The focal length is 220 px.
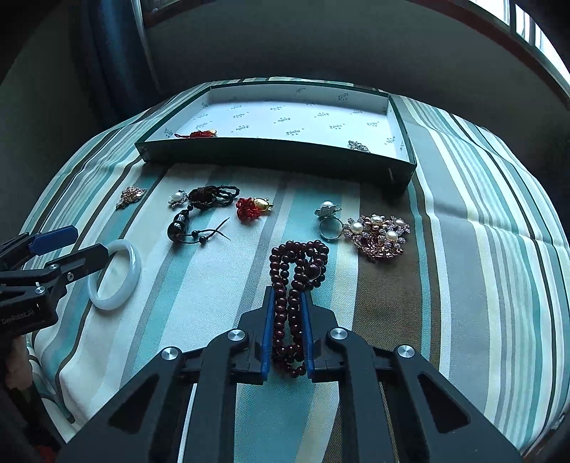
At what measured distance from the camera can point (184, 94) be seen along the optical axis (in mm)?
485

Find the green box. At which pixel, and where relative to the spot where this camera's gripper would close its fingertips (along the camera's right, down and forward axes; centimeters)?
(271, 157), offset (-1.7, -11.4, 7.0)

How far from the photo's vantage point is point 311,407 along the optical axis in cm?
9.8

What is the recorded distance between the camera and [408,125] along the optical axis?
282 millimetres

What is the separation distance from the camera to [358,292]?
13.8 cm

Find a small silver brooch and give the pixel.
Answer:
(358, 146)

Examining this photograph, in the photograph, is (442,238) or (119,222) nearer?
(442,238)

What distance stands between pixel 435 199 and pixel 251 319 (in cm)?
20.3

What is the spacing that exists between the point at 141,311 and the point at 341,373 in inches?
5.90

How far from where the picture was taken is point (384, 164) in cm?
16.9

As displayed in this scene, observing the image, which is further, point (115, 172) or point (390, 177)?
point (115, 172)

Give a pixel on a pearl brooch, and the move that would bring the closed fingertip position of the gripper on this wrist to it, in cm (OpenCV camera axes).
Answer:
[379,235], offset (6.9, -3.9, 2.7)

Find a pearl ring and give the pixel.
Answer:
(330,221)

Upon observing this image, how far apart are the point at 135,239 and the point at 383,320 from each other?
0.220m

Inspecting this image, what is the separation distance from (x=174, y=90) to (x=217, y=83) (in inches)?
16.99

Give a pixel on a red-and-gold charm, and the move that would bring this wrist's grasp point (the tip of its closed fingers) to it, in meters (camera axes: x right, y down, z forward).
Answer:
[253, 208], offset (-0.028, -0.060, 0.042)

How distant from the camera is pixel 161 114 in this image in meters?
0.396

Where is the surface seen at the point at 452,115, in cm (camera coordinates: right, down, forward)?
(43.3, -32.2, 37.9)

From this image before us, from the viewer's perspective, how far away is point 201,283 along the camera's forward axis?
147 millimetres

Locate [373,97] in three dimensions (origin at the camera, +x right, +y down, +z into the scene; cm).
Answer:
(14.0, -22.9, 28.1)

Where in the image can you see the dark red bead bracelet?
(298, 264)

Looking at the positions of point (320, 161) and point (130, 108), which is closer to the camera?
point (320, 161)

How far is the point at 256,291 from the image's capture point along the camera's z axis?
5.64 inches
